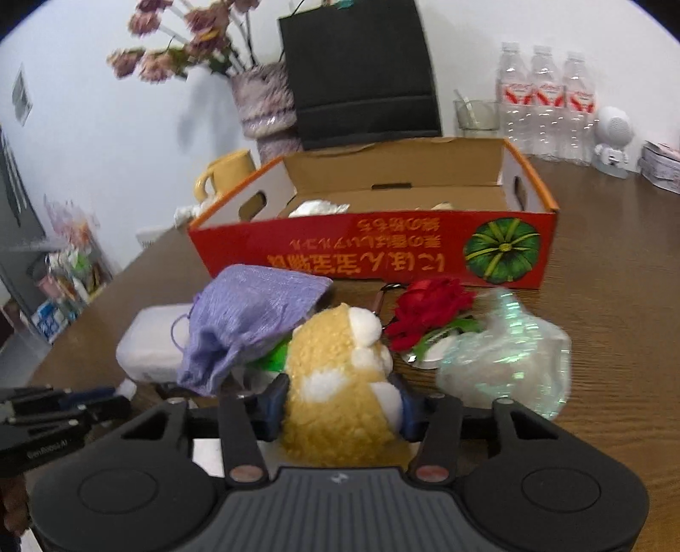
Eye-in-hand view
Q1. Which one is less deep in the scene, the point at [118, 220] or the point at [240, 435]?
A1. The point at [240, 435]

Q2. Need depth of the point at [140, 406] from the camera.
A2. Roughly 0.218 meters

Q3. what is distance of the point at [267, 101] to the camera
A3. Roughly 0.505 meters

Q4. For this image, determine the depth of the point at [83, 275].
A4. Roughly 1.322 meters

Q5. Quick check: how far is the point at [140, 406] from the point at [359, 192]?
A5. Roughly 0.388 meters

